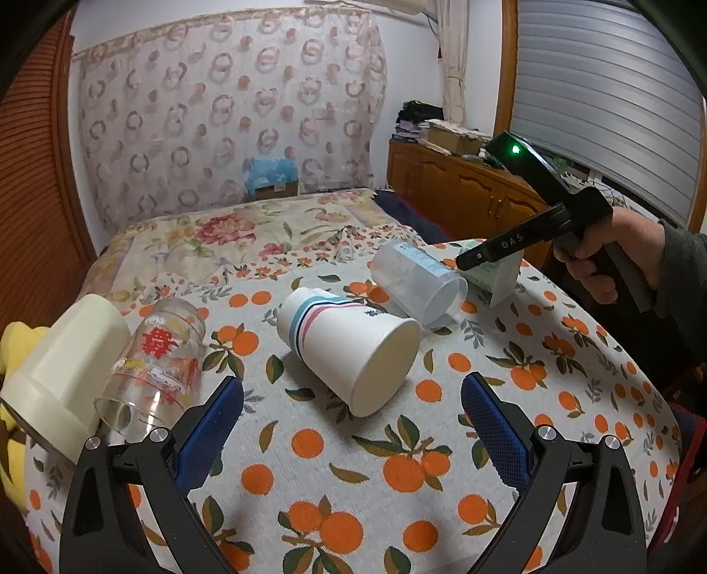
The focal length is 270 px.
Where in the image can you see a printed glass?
(154, 362)

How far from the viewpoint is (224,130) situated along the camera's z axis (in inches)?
57.44

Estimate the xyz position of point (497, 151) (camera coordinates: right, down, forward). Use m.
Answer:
(0.130, -0.135, 0.193)

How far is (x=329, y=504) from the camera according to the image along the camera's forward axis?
4.98 inches

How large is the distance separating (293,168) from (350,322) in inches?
75.79

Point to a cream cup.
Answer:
(57, 375)

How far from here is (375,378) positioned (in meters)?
0.153

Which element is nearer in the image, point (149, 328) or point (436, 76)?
point (149, 328)

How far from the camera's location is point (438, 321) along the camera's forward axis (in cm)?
24.5

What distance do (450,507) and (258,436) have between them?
0.439 feet

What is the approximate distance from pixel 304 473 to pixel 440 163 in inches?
73.76

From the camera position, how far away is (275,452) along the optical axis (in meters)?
0.150

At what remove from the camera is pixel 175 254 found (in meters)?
0.842

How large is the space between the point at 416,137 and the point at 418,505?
86.80 inches

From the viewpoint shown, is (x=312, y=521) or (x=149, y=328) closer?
(x=312, y=521)

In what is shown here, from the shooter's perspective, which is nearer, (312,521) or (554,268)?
(312,521)

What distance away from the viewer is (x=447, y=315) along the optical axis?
0.253 meters

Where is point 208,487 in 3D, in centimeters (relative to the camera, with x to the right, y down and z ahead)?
(-9.1, 11.8, 12.3)

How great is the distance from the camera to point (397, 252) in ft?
0.814
